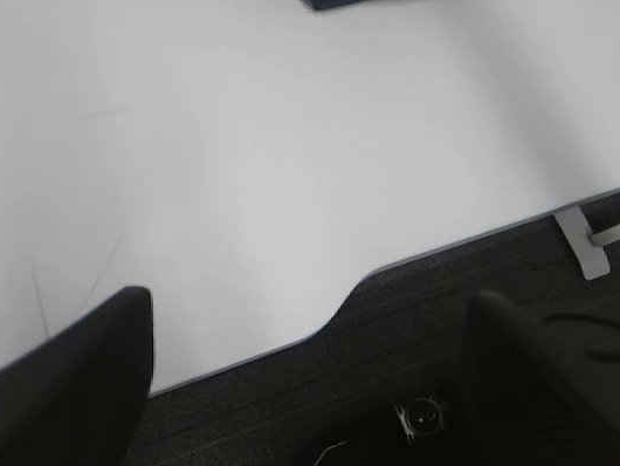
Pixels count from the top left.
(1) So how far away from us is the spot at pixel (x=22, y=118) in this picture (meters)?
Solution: 0.366
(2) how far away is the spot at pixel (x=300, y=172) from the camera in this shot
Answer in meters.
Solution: 0.366
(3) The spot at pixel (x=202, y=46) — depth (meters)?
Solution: 0.388
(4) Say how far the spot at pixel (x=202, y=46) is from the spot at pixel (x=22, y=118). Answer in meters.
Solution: 0.125
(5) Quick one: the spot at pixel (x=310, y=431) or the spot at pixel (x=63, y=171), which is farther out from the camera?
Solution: spot at pixel (x=310, y=431)
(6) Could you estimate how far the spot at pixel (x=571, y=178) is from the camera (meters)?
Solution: 0.373
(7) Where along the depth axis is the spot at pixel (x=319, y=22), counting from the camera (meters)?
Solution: 0.396
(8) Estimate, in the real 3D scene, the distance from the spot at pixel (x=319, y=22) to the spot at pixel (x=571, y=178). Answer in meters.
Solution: 0.197
